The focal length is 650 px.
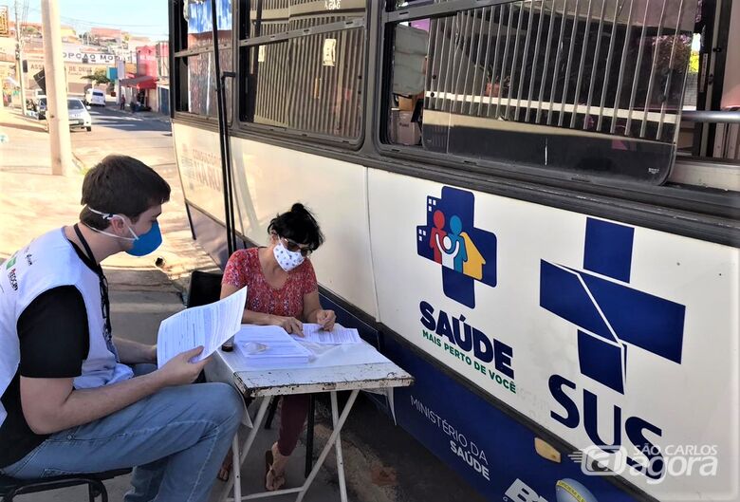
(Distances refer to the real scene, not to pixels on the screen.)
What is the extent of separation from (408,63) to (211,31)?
8.54ft

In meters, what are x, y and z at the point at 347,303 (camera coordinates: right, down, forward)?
(-0.11, 0.25, 3.07)

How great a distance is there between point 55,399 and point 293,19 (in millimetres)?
2284

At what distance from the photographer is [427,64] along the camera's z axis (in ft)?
7.66

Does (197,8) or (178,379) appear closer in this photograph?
(178,379)

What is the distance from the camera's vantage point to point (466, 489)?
10.4 ft

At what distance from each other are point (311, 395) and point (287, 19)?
193cm

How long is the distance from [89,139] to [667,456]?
26259mm

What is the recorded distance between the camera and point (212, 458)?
2.10m

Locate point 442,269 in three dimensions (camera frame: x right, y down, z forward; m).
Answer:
(0.25, 0.06, 2.25)

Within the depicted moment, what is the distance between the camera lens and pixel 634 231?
60.5 inches

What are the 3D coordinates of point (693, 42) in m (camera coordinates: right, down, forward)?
(0.84, -0.54, 1.68)

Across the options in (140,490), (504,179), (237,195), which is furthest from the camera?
(237,195)

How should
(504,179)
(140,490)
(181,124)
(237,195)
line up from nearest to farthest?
(504,179)
(140,490)
(237,195)
(181,124)

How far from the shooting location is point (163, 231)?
8930 mm

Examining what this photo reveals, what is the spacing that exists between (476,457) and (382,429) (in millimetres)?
1570

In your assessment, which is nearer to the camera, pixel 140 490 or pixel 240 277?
pixel 140 490

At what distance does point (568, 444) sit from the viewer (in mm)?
1811

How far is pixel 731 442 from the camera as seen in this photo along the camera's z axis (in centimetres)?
137

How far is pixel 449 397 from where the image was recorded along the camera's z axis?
2346mm

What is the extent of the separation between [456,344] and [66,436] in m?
1.26

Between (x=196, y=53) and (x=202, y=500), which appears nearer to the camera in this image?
(x=202, y=500)

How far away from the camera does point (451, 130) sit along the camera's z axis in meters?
2.22
